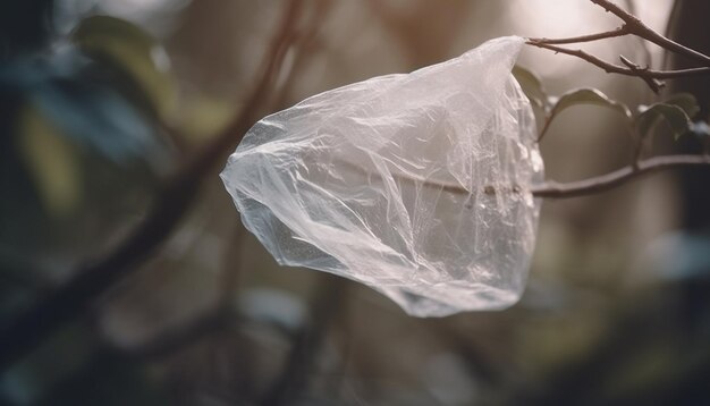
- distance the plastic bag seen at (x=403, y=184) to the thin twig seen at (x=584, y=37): 22.8 cm
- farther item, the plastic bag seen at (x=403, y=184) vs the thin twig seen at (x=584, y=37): the plastic bag
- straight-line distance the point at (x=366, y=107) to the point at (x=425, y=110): 4.5 cm
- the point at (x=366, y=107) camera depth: 95.1 cm
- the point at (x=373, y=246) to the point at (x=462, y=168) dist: 9.1 cm
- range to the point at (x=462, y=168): 95.7 cm
